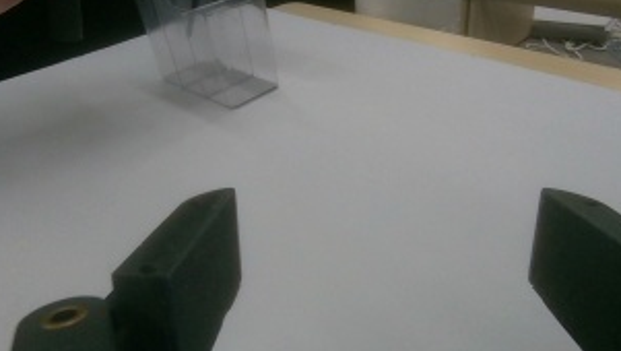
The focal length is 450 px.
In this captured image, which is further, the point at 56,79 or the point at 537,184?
the point at 56,79

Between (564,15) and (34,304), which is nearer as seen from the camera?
(34,304)

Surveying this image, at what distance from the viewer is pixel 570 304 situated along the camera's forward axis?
0.086 m

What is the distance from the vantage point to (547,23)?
6.788ft

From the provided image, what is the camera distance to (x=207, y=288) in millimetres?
81

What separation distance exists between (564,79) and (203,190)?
1.081 feet

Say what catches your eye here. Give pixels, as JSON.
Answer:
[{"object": "clear plastic box", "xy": [207, 36]}]

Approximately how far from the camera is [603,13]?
4.711 feet

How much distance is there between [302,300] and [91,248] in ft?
0.466

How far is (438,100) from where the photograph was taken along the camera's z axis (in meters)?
0.384

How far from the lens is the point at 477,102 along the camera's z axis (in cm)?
37.2

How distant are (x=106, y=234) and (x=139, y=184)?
0.052 m

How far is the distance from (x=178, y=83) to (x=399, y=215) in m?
0.292

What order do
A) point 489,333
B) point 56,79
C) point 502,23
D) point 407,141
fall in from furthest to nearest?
point 502,23
point 56,79
point 407,141
point 489,333

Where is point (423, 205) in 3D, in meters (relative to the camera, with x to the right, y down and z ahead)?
(0.072, 0.019, 0.277)

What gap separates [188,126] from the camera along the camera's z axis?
0.398 m

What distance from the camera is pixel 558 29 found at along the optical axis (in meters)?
2.049

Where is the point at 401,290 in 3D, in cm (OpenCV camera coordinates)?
(4.7, 5.9, 22.6)
